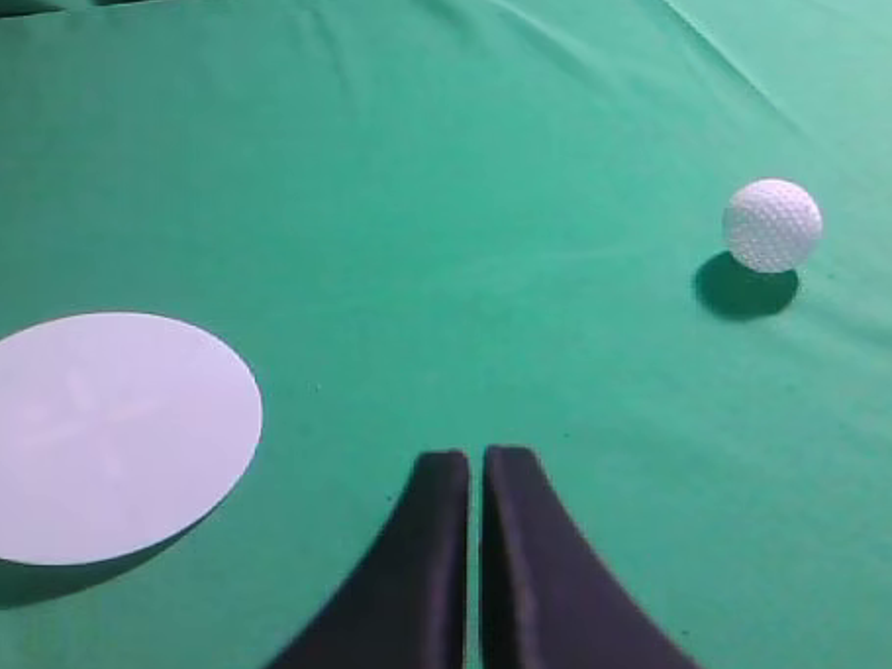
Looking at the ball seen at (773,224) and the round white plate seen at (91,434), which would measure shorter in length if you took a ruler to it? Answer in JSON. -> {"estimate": "ball"}
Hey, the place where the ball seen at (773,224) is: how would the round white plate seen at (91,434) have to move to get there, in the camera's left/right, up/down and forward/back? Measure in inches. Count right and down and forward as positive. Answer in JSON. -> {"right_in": 10.2, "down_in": -3.1, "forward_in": 1.8}
